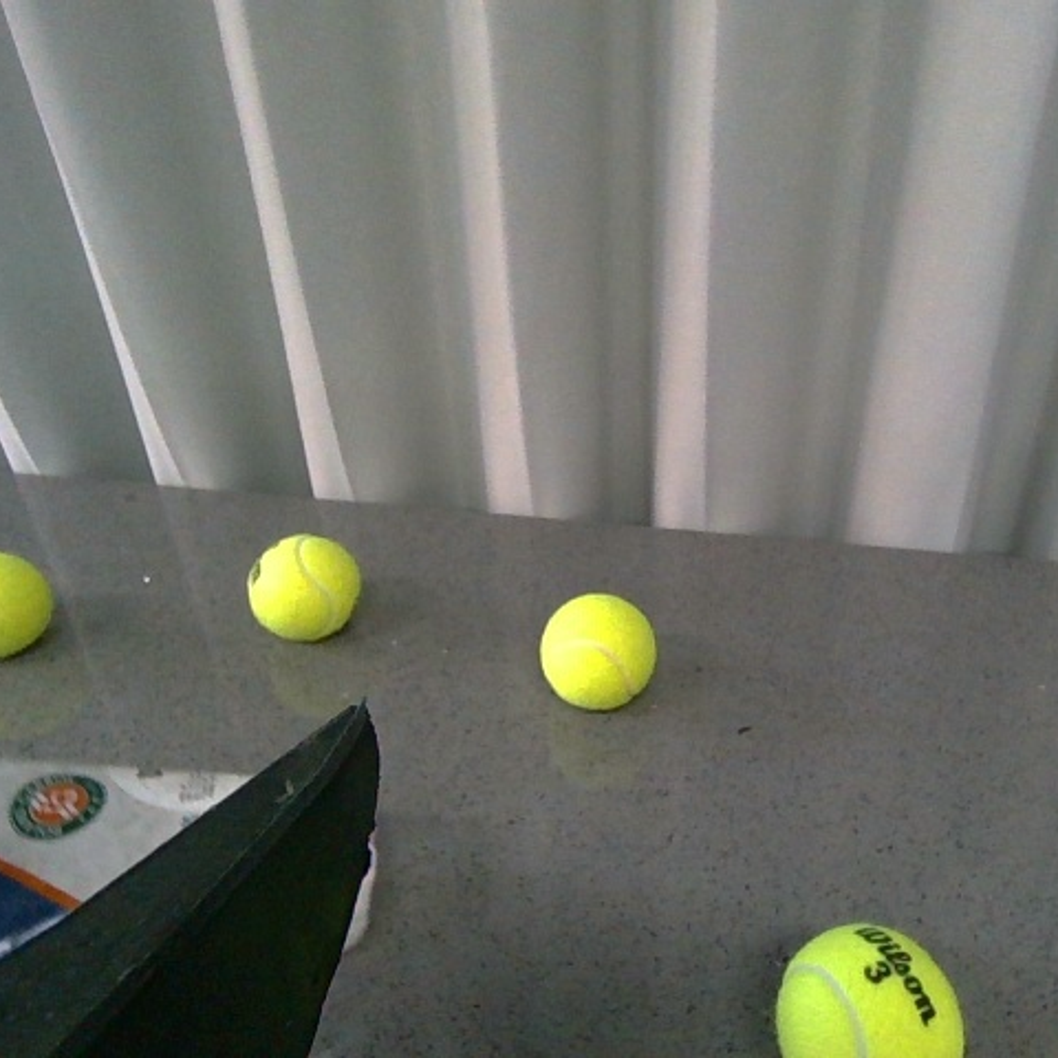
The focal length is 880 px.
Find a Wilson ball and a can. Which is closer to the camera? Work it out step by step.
Wilson ball: pixel (869, 999), depth ≈ 30.1 cm
Can: pixel (54, 818), depth ≈ 44.7 cm
Depths: 30.1 < 44.7
Answer: Wilson ball
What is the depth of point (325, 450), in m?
0.733
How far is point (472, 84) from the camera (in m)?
0.564
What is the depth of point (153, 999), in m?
0.063
